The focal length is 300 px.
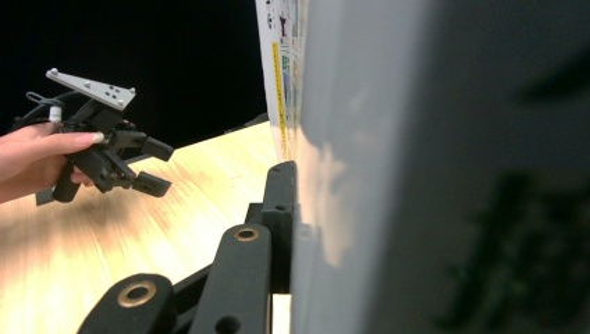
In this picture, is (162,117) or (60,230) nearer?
(60,230)

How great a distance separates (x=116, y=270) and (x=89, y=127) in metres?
0.163

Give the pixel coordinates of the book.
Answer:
[430, 173]

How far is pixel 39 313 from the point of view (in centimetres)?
28.2

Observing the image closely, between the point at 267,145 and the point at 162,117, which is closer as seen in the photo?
the point at 267,145

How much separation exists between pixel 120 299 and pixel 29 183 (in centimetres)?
38.8

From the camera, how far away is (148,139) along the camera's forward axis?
1.378 feet

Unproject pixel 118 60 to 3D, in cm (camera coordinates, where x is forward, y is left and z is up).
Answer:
(114.2, 66.6, 40.4)

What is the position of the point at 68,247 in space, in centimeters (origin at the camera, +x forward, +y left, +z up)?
(35.0, 26.3, -9.4)

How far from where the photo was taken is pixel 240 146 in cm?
55.3

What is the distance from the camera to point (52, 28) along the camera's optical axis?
3.188 feet

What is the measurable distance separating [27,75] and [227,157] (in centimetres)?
93.4

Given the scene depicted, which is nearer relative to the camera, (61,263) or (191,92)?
(61,263)

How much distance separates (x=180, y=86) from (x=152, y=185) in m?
1.107

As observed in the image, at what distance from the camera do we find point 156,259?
33.5 centimetres

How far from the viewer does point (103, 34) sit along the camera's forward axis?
1072 mm

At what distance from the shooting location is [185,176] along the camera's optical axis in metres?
0.476

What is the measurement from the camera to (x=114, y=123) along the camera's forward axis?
360 millimetres
